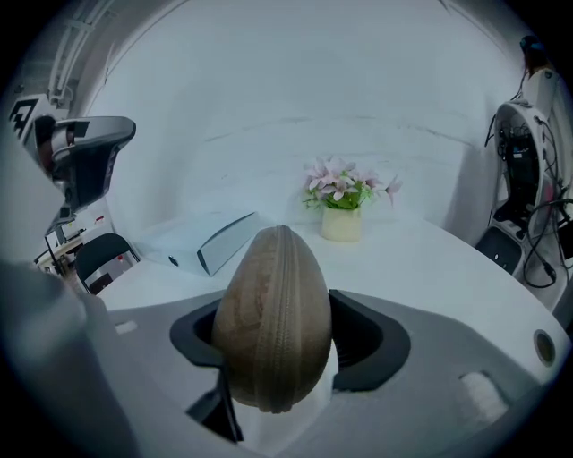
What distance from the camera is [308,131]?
1.058 feet

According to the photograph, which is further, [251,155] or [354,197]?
[251,155]

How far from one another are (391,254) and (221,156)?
0.53 m

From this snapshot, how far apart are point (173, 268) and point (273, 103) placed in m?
0.49

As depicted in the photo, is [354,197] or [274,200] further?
[274,200]

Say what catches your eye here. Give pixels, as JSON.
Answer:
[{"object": "pouch", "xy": [273, 330]}]

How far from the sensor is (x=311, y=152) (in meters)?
0.34

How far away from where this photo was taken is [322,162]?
26.9cm

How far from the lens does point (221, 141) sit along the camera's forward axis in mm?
361

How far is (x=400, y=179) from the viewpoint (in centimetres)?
32.2

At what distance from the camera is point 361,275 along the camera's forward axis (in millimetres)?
193

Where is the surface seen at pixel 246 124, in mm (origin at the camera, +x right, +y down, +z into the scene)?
(-118, -299, 334)

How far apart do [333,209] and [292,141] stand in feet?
0.73

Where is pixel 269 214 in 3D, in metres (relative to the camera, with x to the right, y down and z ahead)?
(-0.054, -0.038, 0.426)

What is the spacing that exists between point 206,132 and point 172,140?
172 millimetres

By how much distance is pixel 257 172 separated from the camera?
384 millimetres

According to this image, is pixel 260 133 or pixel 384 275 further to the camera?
pixel 260 133

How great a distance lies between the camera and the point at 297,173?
37.0cm
